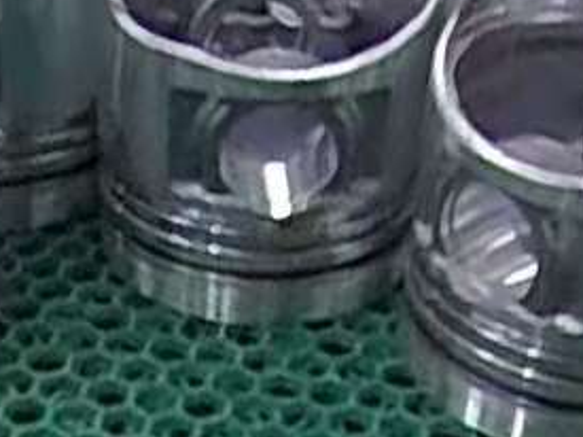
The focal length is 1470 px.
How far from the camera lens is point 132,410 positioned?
35.4cm

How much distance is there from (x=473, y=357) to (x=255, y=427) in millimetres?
55

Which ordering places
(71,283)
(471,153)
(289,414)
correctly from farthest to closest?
(71,283) → (289,414) → (471,153)

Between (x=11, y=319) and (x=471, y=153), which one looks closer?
(x=471, y=153)

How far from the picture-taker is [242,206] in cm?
36.8

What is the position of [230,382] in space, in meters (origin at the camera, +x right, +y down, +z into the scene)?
(-0.015, 0.041, 0.365)

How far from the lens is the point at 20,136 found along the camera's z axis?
41.3cm

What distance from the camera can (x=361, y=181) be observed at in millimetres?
375

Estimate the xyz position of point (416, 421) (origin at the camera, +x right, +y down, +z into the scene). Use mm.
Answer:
(31, 49, 358)

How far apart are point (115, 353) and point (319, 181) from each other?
0.068m

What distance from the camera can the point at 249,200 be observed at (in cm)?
36.7

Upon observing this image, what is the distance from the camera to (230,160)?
0.365 metres

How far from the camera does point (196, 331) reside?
15.11 inches

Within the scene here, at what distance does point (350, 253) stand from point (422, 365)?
0.124 feet

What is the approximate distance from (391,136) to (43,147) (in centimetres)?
10.7

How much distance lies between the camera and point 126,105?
14.46 inches

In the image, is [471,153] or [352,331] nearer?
[471,153]

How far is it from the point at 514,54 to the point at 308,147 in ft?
0.200

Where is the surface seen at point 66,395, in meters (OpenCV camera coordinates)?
(-0.055, 0.043, 0.358)

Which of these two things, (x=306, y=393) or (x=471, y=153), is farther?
(x=306, y=393)

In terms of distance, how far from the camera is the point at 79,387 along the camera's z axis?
0.361 metres

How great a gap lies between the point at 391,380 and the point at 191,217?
6.5cm

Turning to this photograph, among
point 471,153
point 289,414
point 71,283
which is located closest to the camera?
point 471,153
